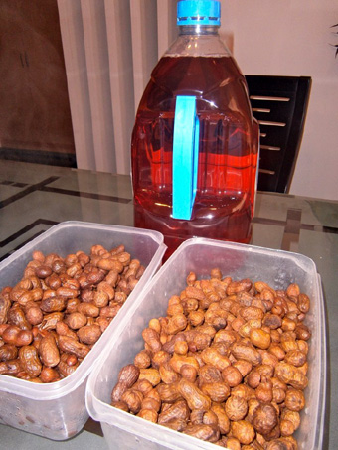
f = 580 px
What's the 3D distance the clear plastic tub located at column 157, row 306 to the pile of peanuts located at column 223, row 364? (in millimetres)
Approx. 83 millimetres.
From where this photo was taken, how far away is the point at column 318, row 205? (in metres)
Approx. 0.694 metres.
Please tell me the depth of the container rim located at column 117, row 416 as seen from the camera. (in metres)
Approx. 0.391 metres.
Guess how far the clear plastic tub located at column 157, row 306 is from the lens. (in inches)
Approx. 19.8 inches.
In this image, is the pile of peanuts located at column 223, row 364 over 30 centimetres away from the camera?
Yep.
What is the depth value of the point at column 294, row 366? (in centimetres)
Approx. 45.1 centimetres.
